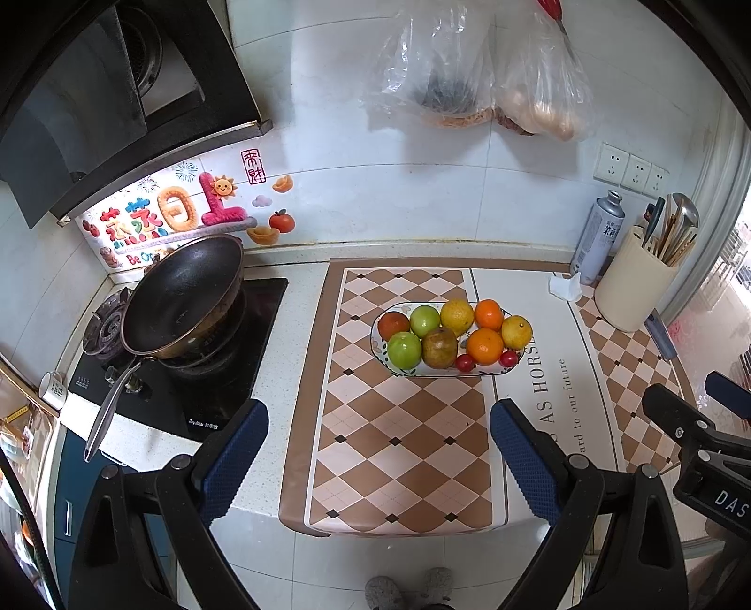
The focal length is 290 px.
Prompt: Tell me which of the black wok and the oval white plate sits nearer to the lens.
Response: the oval white plate

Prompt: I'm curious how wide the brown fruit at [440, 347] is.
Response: 5.6 cm

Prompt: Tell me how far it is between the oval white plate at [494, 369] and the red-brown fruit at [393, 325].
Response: 18.2 cm

